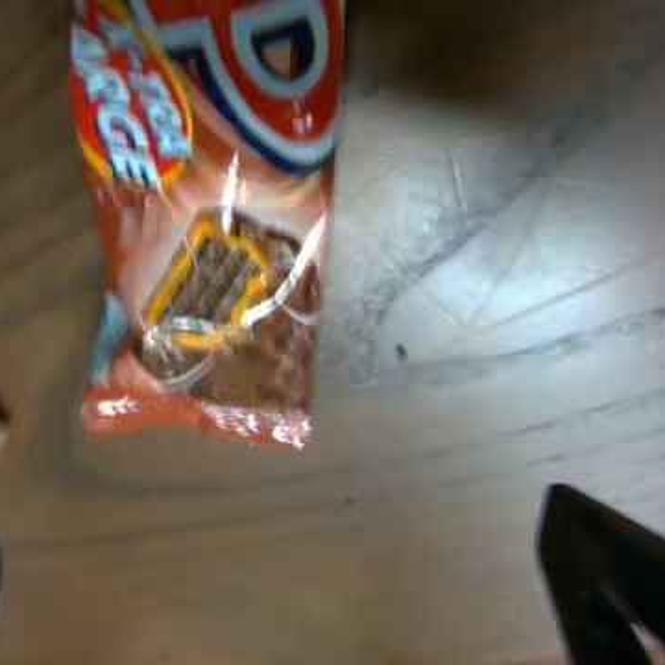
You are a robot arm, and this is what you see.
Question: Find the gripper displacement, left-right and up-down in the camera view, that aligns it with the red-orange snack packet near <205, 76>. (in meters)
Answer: 0.007 m left, 0.068 m up

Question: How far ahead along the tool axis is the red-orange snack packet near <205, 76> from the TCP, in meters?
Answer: 0.025 m

